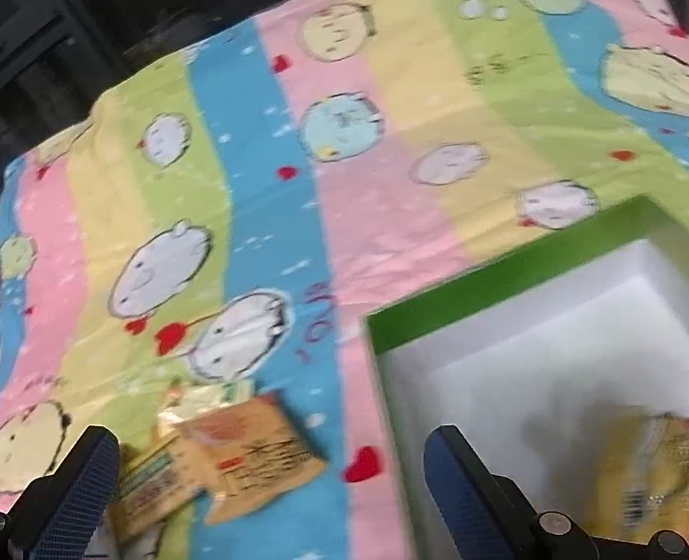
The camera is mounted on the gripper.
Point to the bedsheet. (351, 136)
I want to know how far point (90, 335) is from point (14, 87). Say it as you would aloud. forty inches
